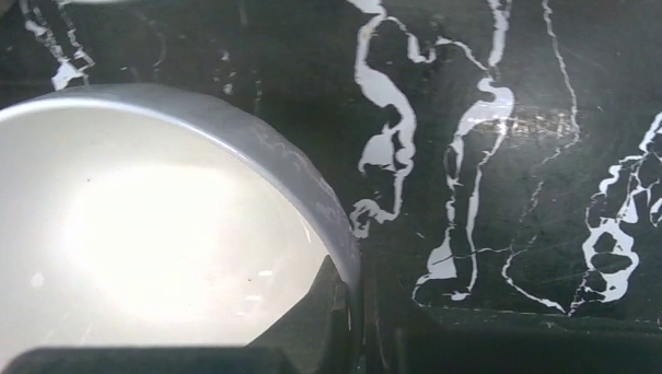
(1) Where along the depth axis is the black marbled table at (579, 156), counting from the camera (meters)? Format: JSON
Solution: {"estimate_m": 0.191}
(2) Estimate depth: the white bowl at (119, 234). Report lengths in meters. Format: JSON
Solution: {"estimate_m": 0.161}
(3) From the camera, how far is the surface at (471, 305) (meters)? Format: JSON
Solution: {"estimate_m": 0.227}
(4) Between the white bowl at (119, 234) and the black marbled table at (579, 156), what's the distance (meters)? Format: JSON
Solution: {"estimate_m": 0.178}
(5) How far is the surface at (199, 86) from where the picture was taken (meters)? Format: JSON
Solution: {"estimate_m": 0.208}
